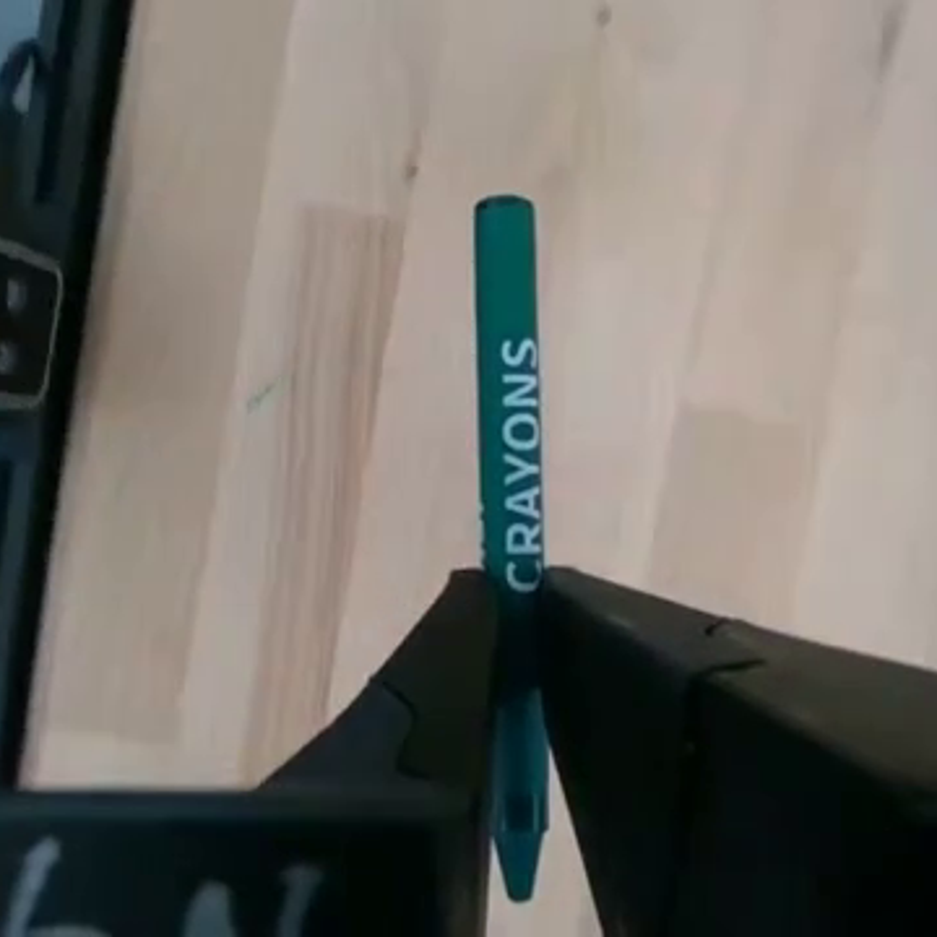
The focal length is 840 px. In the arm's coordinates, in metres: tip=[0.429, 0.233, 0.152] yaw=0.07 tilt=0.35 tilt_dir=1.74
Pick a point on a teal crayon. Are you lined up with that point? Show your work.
Teal crayon: pixel (508, 456)
Where the gripper would land: (479, 519)
Offset right in the picture ~ -0.001 m
Offset up in the picture ~ 0.020 m
Picture right, in the arm's axes = (cos(yaw), sin(yaw)) = (cos(0.07), sin(0.07)) = (0.998, 0.070)
Picture up, in the arm's axes = (-sin(yaw), cos(yaw)) = (-0.070, 0.998)
Move = offset right * picture right + offset up * picture up = -0.001 * (0.998, 0.070) + 0.020 * (-0.070, 0.998) = (-0.002, 0.020) m
New position = tip + move = (0.429, 0.233) + (-0.002, 0.020) = (0.427, 0.253) m
Distance to move = sqrt((-0.002)**2 + 0.020**2) = 0.02010 m
Lined up (within 0.02 m)? 0.02010 >= 0.02, so no
